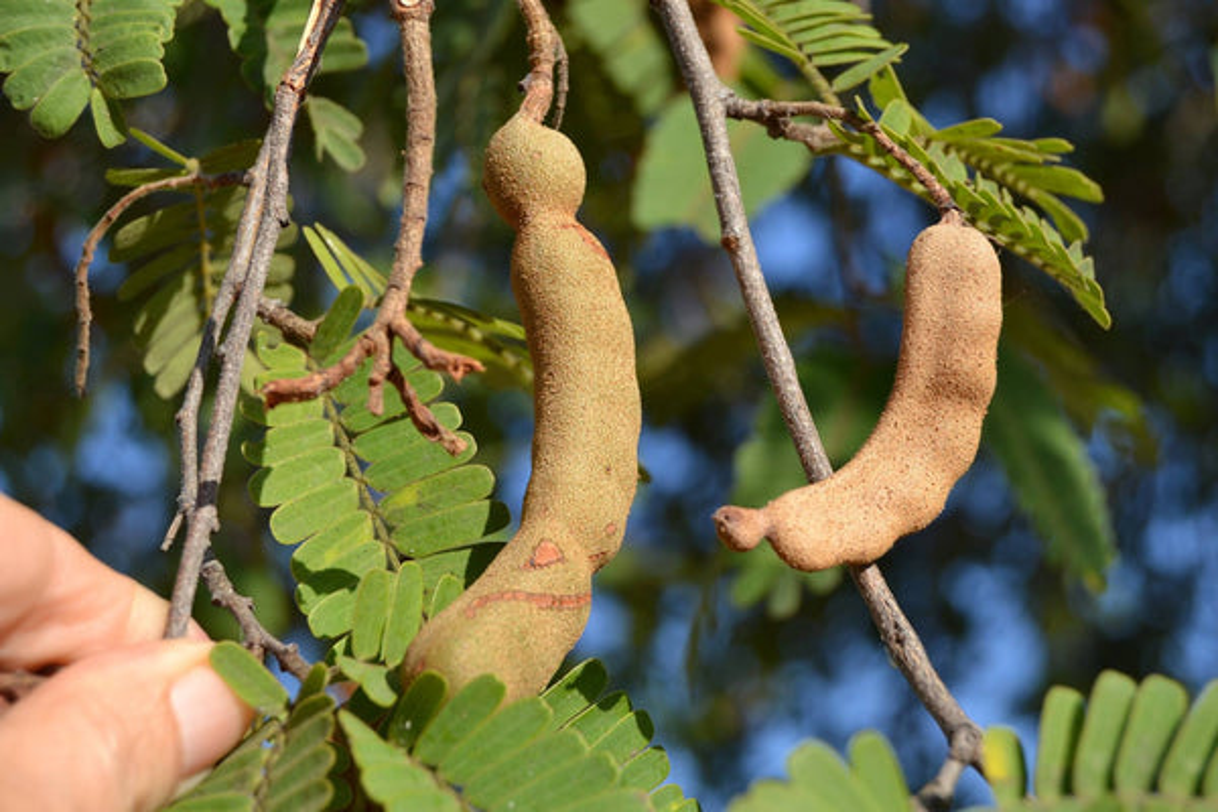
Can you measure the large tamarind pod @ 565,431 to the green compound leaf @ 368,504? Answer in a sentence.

The distance is about 1.9 in.

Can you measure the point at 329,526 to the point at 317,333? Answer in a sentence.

The distance is about 1.3 in.

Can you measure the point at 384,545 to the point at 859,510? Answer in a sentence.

The distance is about 3.2 in.

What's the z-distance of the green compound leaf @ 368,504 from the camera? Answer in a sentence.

The camera is 12.9 in from the green compound leaf @ 368,504.

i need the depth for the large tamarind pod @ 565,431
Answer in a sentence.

Its depth is about 11.7 in.

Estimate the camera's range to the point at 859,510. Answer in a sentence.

It's about 11.8 in away.

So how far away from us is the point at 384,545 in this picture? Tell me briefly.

12.7 in or so.

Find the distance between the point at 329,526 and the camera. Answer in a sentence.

The point at 329,526 sits about 12.6 in away.

